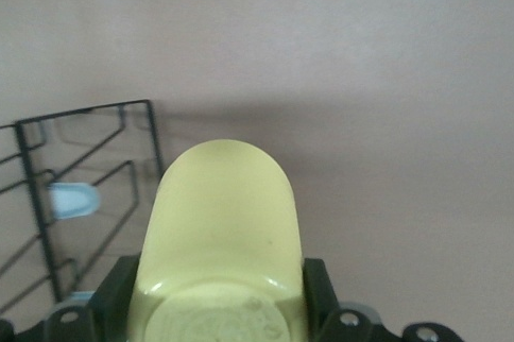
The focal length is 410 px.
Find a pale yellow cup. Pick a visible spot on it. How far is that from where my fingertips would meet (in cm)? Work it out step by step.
Where the fingertips would meet: at (224, 277), depth ≈ 16.4 cm
Pale yellow cup: at (217, 312), depth ≈ 11.8 cm
Forward = object depth − fingertip depth = 11.8 − 16.4 = -4.6 cm
Right of the fingertips ≈ 0.1 cm
Down from the fingertips ≈ -0.7 cm
Distance = √(forward² + right² + down²) = √((-4.6)² + 0.1² + (-0.7)²) = 4.7 cm
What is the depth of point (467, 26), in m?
0.346
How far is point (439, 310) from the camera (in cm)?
38.1
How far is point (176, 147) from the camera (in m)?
0.380
